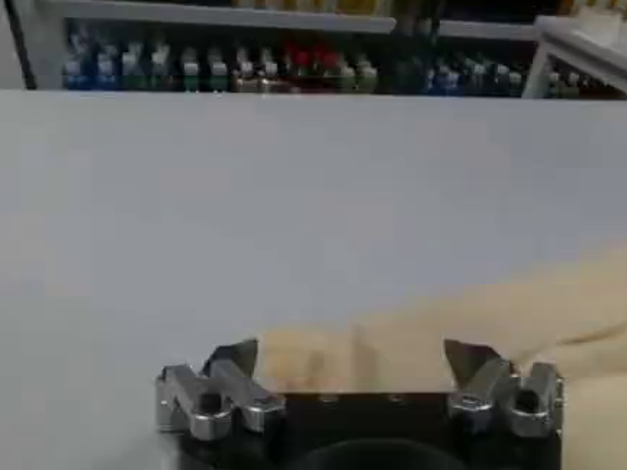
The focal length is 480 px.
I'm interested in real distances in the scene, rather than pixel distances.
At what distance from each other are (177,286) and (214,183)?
12.9 centimetres

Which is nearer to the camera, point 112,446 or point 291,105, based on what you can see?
point 112,446

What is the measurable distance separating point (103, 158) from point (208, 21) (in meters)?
0.915

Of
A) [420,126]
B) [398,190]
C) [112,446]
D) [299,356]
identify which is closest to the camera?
[112,446]

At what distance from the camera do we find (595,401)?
0.265 meters

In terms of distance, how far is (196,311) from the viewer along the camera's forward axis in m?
0.294

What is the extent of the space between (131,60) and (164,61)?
0.082 metres

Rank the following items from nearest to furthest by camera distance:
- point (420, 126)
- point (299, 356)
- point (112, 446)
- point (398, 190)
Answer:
1. point (112, 446)
2. point (299, 356)
3. point (398, 190)
4. point (420, 126)

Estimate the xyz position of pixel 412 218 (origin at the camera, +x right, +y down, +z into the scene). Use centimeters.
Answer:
(8.3, -1.4, 39.9)

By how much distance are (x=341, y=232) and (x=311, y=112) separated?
0.227m

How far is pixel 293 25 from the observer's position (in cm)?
126.0

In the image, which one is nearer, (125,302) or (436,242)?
(125,302)

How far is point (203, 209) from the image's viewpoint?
1.251 ft

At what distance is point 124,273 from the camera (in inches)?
12.42

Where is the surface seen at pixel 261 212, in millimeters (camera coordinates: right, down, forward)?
(-41, -18, 385)

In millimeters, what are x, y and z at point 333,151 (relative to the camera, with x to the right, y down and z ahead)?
(20, -84, 481)

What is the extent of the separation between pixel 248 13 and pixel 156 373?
3.741 feet

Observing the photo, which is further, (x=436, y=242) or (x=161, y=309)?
(x=436, y=242)

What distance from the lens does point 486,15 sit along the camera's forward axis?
53.59 inches

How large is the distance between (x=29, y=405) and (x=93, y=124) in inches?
12.55

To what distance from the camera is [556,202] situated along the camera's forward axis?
44.5cm

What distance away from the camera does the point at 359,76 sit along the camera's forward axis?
1406 millimetres

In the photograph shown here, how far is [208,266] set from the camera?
0.329m
